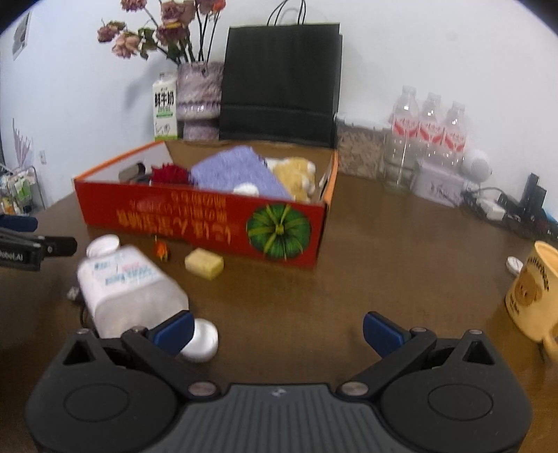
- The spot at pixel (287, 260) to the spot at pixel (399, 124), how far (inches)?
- Approx. 17.0 inches.
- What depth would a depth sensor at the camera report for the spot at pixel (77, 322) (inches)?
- Approx. 6.6 inches.
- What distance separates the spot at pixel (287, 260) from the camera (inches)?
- Approx. 9.7 inches.
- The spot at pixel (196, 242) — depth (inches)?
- Approx. 10.3 inches.
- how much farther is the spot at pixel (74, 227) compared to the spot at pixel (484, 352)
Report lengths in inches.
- Approx. 9.1 inches.
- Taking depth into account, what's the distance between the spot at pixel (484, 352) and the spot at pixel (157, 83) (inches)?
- Approx. 30.6 inches.
